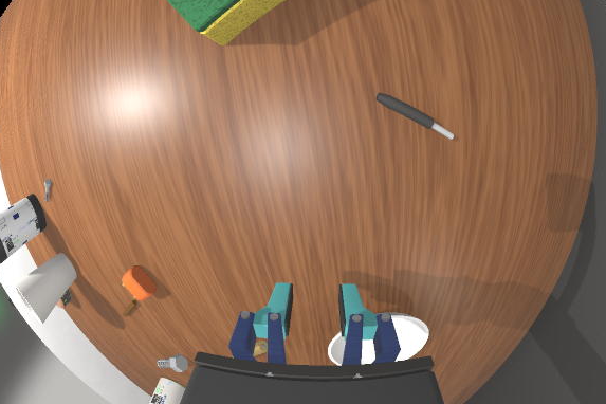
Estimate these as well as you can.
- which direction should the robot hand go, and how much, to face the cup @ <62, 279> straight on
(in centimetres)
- Left by 35.7 centimetres, down by 5.8 centimetres
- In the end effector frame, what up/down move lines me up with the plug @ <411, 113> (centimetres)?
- Up by 10.5 centimetres
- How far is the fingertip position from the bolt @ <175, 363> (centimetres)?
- 27.5 centimetres
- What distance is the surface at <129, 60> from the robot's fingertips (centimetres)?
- 21.4 centimetres
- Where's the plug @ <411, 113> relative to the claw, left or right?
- Right
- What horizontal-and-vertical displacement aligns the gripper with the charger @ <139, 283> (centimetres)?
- Left by 17.0 centimetres, down by 3.3 centimetres
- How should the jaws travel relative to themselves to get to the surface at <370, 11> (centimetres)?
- Right by 3.1 centimetres, up by 16.9 centimetres, forward by 2.9 centimetres
